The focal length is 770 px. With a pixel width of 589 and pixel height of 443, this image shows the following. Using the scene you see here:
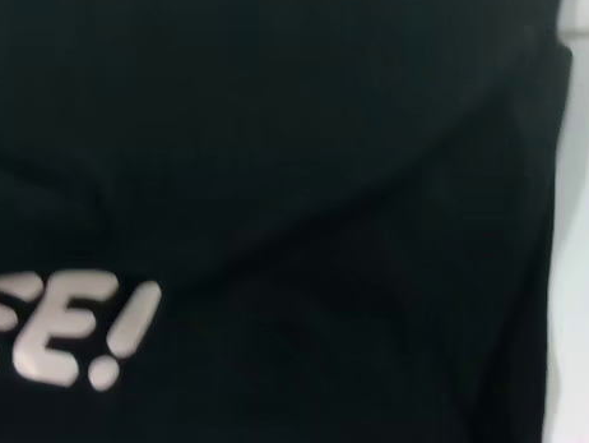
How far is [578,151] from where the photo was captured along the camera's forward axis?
314mm

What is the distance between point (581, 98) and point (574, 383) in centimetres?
11.8

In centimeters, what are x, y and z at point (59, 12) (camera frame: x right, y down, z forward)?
(-13.5, -12.0, 43.9)

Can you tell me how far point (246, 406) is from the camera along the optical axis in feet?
1.007

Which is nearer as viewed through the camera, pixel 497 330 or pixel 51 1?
pixel 497 330

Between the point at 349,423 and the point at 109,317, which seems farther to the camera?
the point at 109,317

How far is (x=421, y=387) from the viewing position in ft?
0.943

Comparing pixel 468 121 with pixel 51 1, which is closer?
pixel 468 121

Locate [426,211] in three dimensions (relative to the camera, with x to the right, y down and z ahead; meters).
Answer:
(0.054, -0.004, 0.317)

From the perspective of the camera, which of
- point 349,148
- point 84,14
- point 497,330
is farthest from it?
point 84,14

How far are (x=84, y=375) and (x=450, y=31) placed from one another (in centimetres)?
22.3

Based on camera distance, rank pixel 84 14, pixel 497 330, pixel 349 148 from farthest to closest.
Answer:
pixel 84 14
pixel 349 148
pixel 497 330

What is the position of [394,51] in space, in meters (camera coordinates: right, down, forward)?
(0.046, -0.078, 0.356)

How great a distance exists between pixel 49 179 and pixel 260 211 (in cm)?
12.1

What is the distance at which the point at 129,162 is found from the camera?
1.241ft

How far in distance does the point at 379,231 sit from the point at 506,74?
0.287ft

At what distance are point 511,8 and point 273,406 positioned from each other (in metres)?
0.201

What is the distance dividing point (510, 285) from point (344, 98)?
0.115m

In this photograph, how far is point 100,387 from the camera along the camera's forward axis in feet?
1.082

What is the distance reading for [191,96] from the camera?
1.258ft

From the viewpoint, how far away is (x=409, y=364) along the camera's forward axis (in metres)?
0.292

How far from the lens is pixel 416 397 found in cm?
28.7

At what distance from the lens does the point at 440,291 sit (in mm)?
301
